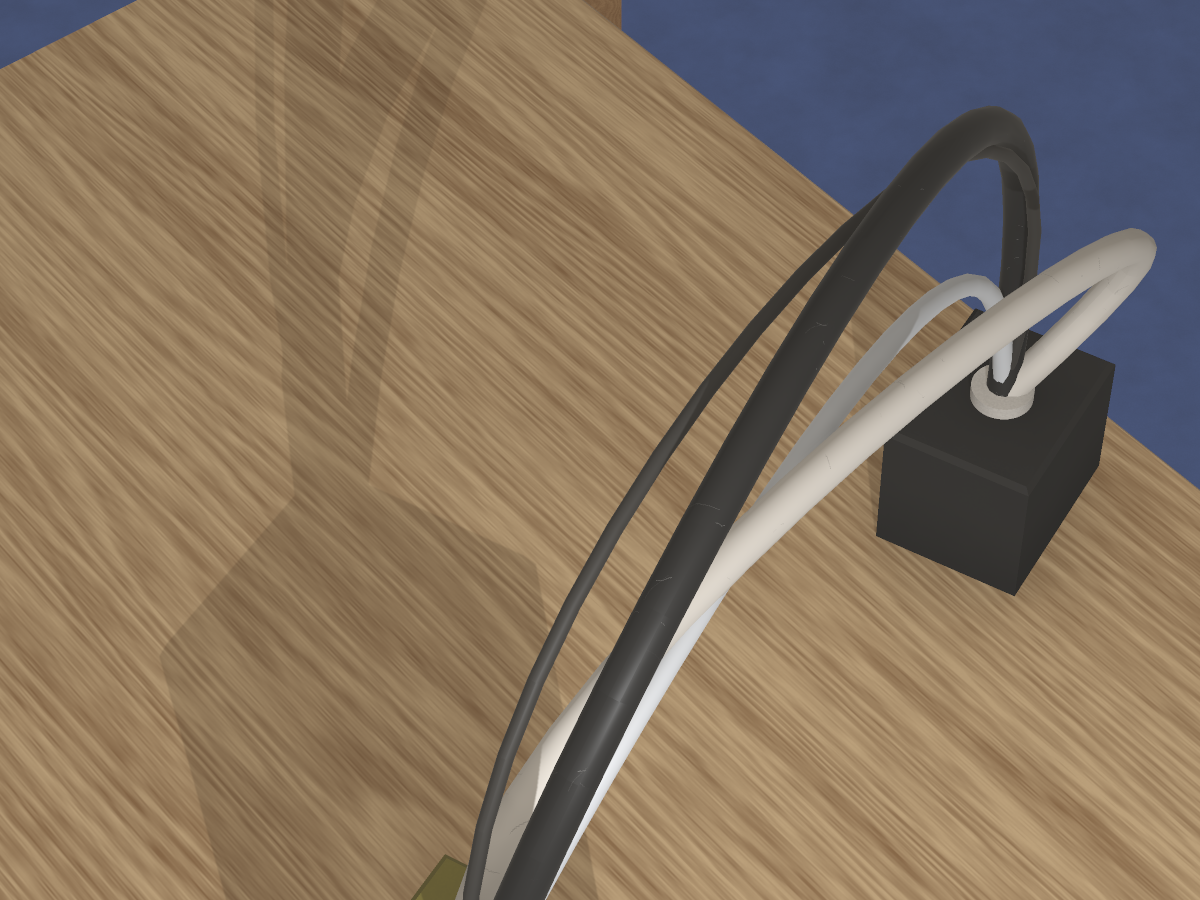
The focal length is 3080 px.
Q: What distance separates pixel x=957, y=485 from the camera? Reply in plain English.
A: That's 1071 mm.
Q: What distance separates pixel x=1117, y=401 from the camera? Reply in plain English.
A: That's 2052 mm.
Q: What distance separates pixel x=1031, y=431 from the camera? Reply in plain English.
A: That's 1072 mm.
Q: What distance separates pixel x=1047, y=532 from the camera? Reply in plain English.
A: That's 1103 mm.
